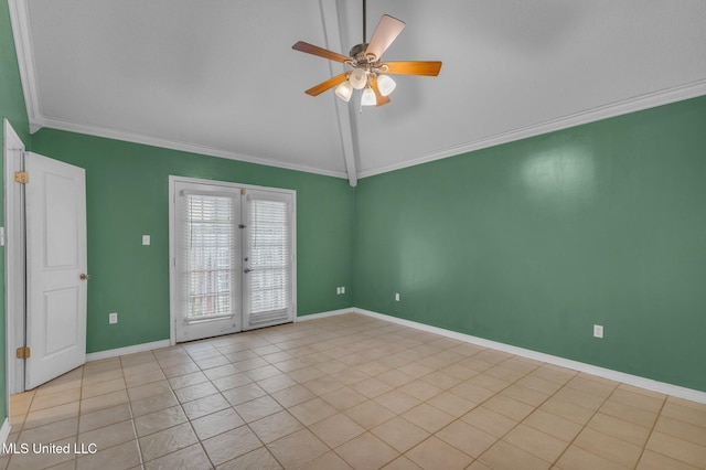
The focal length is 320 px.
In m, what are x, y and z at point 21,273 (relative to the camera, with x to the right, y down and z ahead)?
(-2.96, 0.34, 2.85)

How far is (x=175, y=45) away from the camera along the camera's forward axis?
120 inches

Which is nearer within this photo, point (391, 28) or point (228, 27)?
point (391, 28)

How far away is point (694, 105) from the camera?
2.75 meters

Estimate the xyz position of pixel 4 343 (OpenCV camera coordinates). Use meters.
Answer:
(-2.43, 0.76, 2.23)

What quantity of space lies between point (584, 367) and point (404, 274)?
2.53 m

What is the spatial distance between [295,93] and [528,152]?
2906 mm

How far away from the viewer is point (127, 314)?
3.81 metres

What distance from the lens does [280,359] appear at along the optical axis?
12.0 ft

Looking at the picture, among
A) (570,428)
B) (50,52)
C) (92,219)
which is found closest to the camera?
(570,428)

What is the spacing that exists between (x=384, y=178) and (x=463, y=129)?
172 cm

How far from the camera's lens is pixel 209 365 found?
3.46 meters

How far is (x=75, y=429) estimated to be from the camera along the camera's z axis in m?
2.29

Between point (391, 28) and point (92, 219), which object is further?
point (92, 219)

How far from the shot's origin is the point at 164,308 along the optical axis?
4082mm

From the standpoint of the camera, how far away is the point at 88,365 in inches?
136

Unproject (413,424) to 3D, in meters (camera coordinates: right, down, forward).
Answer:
(0.45, 1.40, 2.37)

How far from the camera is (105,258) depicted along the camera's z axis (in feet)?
12.1

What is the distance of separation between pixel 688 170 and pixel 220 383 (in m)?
4.62

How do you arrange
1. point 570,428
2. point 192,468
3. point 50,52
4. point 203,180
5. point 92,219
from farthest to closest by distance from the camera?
point 203,180
point 92,219
point 50,52
point 570,428
point 192,468

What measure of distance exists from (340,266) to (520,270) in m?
3.04

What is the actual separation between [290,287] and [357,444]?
3.33 meters

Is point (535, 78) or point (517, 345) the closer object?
point (535, 78)
